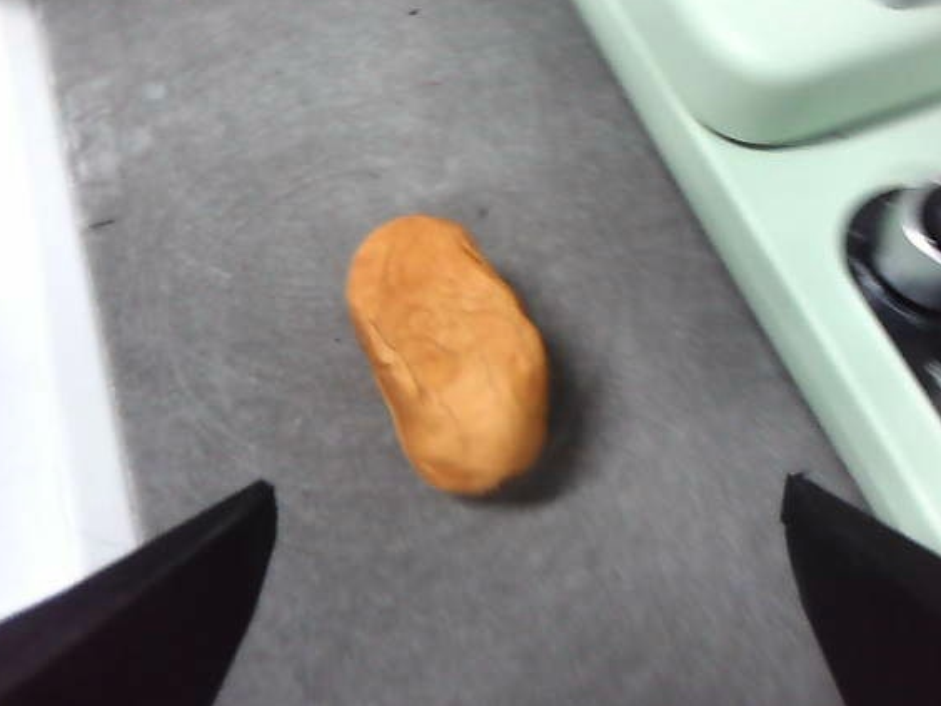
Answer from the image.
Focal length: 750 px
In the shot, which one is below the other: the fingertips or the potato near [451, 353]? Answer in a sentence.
In the shot, the fingertips are below the potato near [451, 353].

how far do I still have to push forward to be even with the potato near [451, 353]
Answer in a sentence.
The axial distance from the jaws to the potato near [451, 353] is 9.5 cm.

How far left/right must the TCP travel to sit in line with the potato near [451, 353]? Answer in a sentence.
Measured left/right from the fingertips, the potato near [451, 353] sits 2.3 cm to the left.

